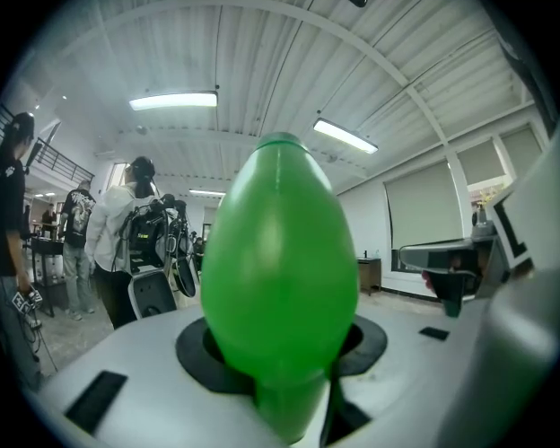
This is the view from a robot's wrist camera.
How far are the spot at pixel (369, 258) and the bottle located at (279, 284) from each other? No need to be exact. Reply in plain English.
The estimated distance from the bottle located at (279, 284) to the spot at pixel (369, 258) is 379 centimetres.
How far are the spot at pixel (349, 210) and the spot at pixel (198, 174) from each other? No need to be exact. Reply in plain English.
The estimated distance from the spot at pixel (198, 174) to the spot at pixel (349, 210) is 463 centimetres.
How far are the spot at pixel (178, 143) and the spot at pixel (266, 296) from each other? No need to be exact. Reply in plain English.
The estimated distance from the spot at pixel (266, 296) to the spot at pixel (178, 143) is 342 centimetres.
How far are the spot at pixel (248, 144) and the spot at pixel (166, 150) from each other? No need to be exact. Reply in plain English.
The estimated distance from the spot at pixel (166, 150) to the spot at pixel (248, 144) is 199 centimetres.
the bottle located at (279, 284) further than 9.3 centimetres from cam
no
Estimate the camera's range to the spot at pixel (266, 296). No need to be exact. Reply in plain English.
The depth of the spot at pixel (266, 296) is 5 centimetres.
